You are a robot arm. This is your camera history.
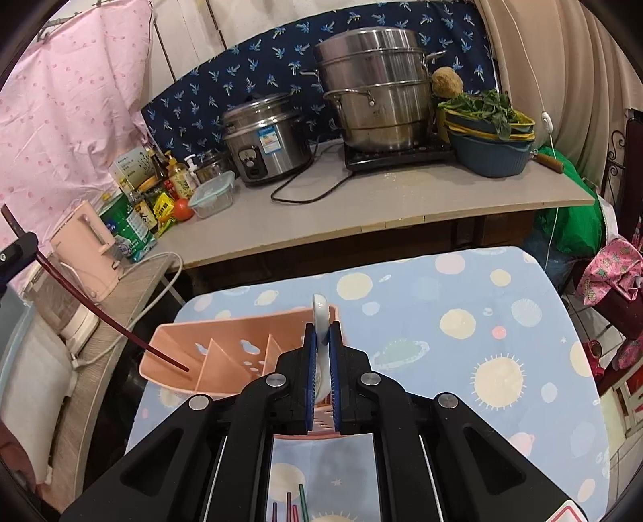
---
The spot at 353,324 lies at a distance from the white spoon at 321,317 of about 220 millimeters.
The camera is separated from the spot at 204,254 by 516 millimeters.
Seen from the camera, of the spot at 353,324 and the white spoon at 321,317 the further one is the spot at 353,324.
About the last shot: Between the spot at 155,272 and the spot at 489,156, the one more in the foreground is the spot at 489,156.
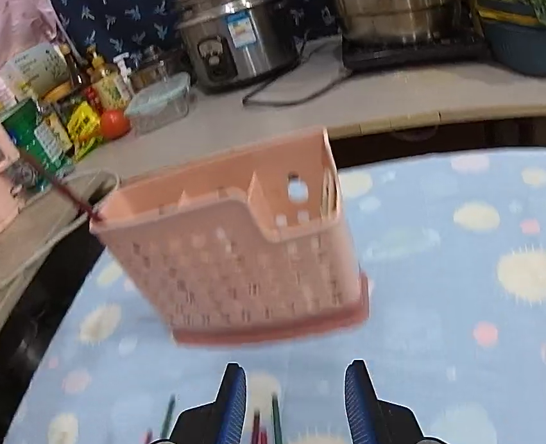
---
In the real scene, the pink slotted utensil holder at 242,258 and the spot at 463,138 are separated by 508 millimeters, point to point.
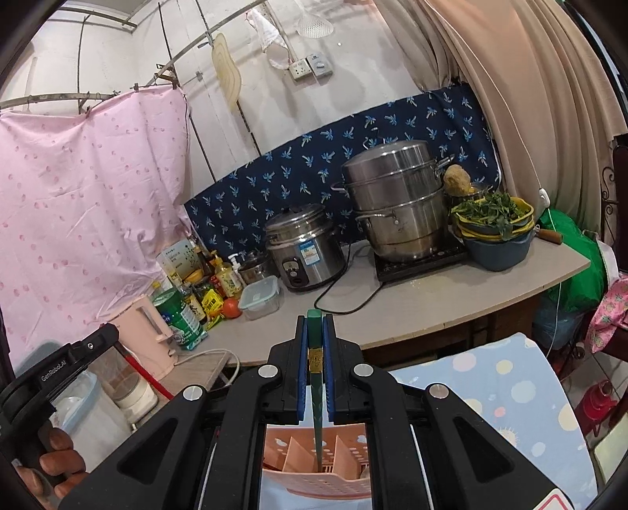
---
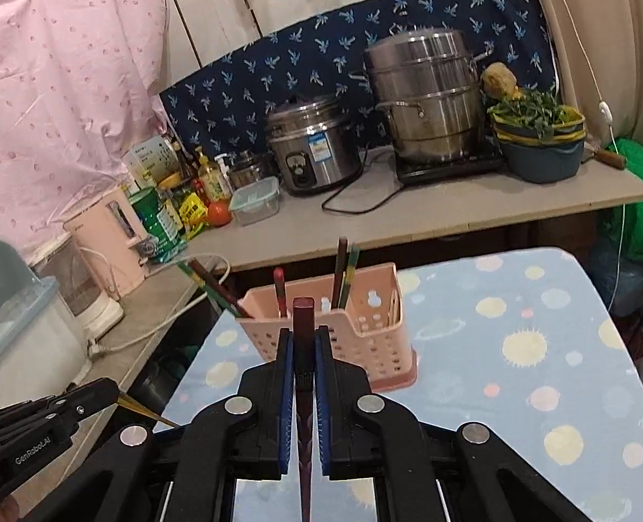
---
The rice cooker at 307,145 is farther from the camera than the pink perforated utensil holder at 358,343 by 521 millimeters.
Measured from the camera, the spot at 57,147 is 704 millimeters away.
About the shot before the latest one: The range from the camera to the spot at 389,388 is 66 millimeters.
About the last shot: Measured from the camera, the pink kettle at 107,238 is 697 millimeters away.
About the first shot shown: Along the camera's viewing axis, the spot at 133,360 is 466 millimeters out.
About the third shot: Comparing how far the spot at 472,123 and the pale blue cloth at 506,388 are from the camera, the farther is the spot at 472,123.
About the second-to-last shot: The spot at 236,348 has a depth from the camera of 678 millimeters.
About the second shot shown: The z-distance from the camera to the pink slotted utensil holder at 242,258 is 276 millimeters.
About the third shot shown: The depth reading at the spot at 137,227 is 827 millimeters.
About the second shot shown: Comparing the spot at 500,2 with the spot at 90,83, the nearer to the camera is the spot at 500,2.
